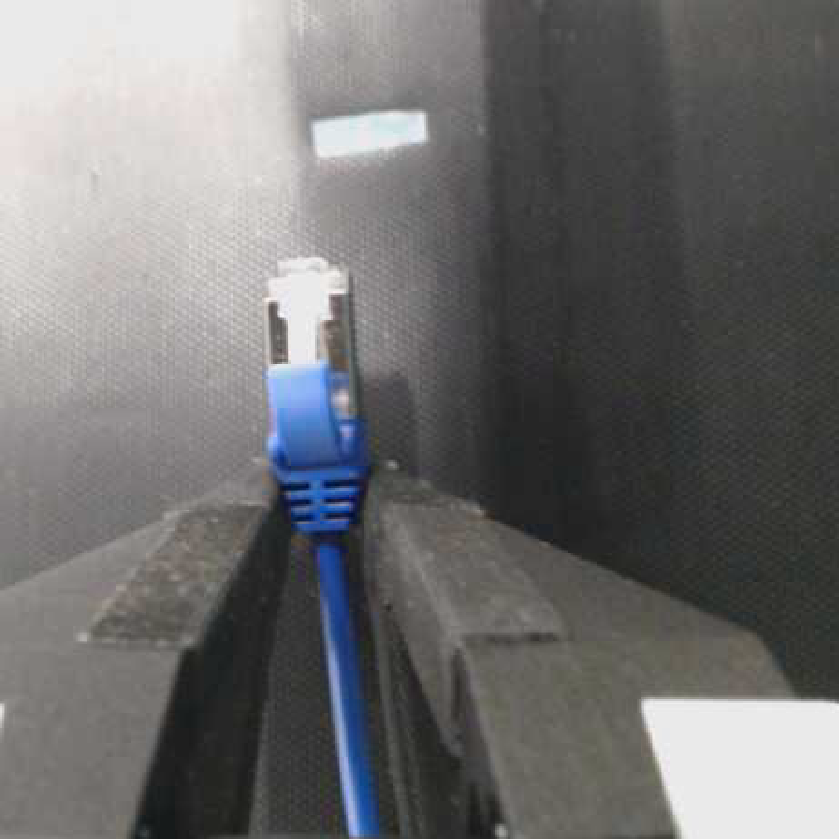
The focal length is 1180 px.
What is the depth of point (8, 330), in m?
0.18
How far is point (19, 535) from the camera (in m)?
0.18
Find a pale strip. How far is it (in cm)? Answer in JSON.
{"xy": [368, 131], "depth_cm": 18.4}
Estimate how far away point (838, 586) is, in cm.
16.3
